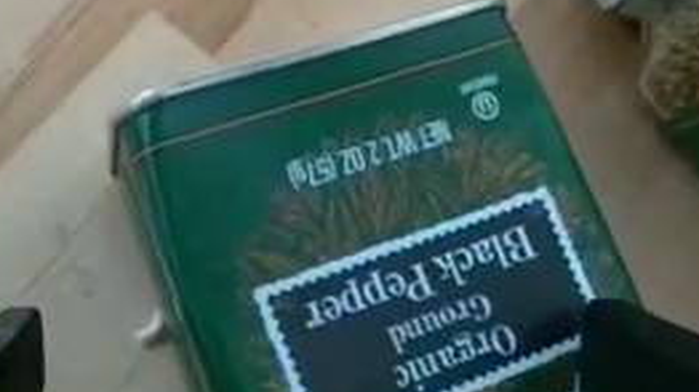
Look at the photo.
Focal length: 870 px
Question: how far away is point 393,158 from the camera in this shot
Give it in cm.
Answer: 11.4 cm

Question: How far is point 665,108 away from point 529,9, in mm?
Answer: 29 mm

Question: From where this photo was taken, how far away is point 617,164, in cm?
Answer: 16.0 cm

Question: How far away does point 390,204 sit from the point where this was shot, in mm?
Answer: 113 mm

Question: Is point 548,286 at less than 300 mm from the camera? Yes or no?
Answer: Yes

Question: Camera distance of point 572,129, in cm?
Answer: 15.9 cm

